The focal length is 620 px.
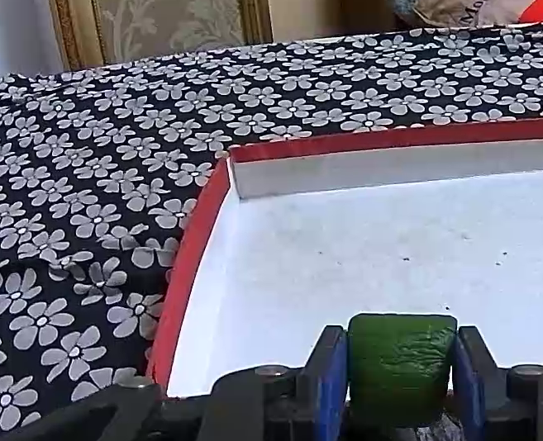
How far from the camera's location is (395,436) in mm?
199

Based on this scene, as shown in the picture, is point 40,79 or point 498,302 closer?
point 498,302

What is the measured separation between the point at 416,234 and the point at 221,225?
10.8cm

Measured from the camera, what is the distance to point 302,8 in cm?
124.1

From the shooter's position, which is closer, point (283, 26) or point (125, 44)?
point (125, 44)

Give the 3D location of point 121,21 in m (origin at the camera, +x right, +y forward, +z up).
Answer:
(-0.263, 0.986, 0.327)

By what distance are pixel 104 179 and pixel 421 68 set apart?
0.974 feet

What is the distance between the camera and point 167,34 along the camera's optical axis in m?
1.049

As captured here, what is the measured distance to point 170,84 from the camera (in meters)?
0.597

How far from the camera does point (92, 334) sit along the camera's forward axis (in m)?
0.307

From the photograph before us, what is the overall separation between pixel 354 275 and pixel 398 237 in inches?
1.52

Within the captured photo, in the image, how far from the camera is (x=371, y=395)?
0.133 metres

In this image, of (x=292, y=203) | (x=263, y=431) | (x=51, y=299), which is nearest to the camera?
(x=263, y=431)

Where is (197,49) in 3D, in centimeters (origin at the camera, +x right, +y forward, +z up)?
(-14.3, 109.8, 30.8)

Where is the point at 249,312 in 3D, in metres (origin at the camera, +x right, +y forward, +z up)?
(-0.012, 0.300, -0.045)

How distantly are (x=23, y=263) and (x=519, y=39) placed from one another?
19.87 inches

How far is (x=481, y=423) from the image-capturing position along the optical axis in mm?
95

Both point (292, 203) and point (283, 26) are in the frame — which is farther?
point (283, 26)

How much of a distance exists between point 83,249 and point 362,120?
0.749 ft

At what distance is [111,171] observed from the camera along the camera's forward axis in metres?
0.467

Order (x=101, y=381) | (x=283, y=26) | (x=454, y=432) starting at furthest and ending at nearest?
(x=283, y=26)
(x=101, y=381)
(x=454, y=432)

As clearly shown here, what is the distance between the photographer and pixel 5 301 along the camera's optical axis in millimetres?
342

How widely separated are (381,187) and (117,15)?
76.2 cm
